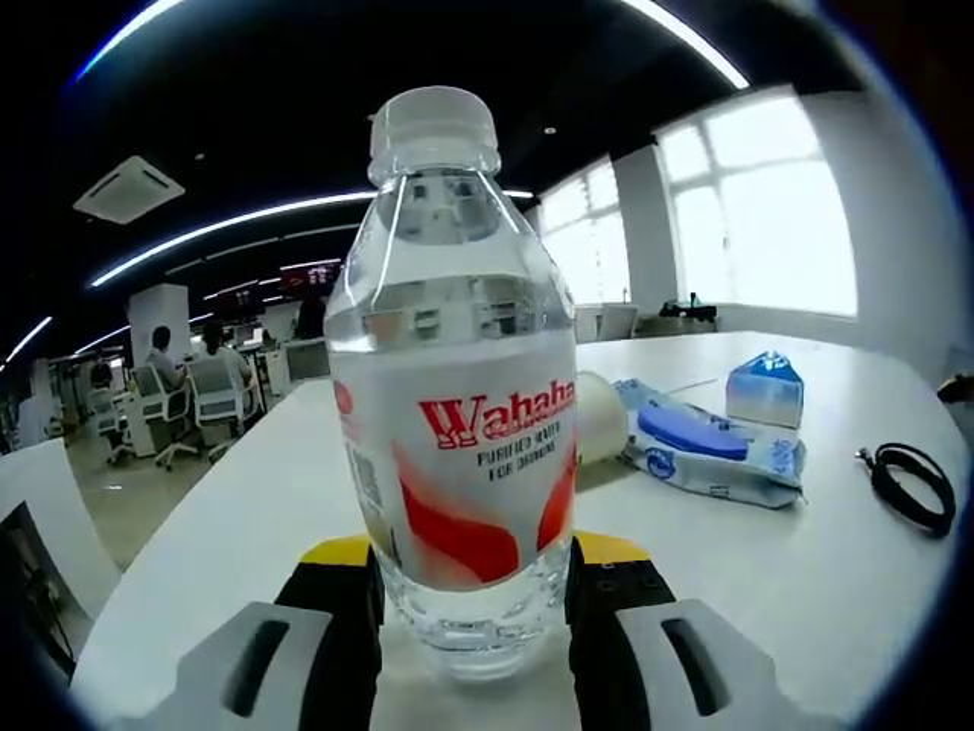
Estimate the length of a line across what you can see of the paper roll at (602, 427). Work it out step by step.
Physical size ≈ 5.6 cm
Edge pixels: (602, 379), (602, 459)
Size in the image = 459 - 379 = 80 px
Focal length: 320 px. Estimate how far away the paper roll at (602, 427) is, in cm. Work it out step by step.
Depth = focal length · physical size / size in the image = 320 · 5.6 / 80 = 22.4 cm
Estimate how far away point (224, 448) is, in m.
2.233
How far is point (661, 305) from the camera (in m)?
3.072
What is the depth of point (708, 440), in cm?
20.1
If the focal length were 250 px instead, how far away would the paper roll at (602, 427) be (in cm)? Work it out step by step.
Depth = focal length · physical size / size in the image = 250 · 5.6 / 80 = 17.5 cm
